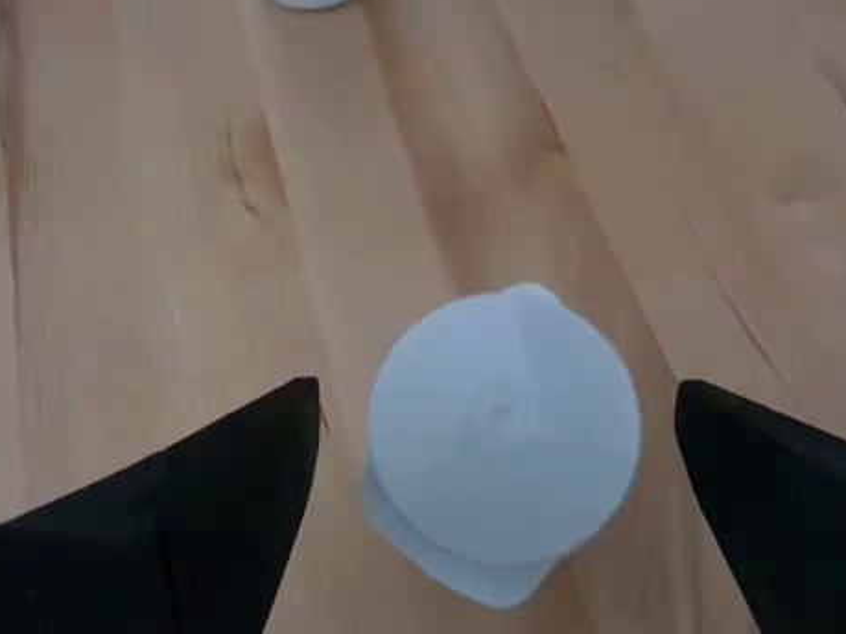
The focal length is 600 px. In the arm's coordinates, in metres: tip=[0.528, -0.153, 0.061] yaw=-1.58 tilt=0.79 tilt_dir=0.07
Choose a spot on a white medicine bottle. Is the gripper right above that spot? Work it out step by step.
White medicine bottle: pixel (505, 439)
Going straight down, the gripper lands at: (510, 411)
Error right in the picture ~ -0.001 m
Error up in the picture ~ -0.011 m
Picture right, in the arm's axes = (cos(yaw), sin(yaw)) = (cos(-1.58), sin(-1.58)) = (-0.009, -1.000)
Picture up, in the arm's axes = (-sin(yaw), cos(yaw)) = (1.000, -0.009)
Move = error right * picture right + error up * picture up = -0.001 * (-0.009, -1.000) + (-0.011) * (1.000, -0.009) = (-0.011, 0.001) m
New position = tip + move = (0.528, -0.153) + (-0.011, 0.001) = (0.517, -0.152) m
Distance to move = sqrt((-0.011)**2 + 0.001**2) = 0.011 m
Lined up (within 0.02 m)? 0.011 < 0.02, so yes
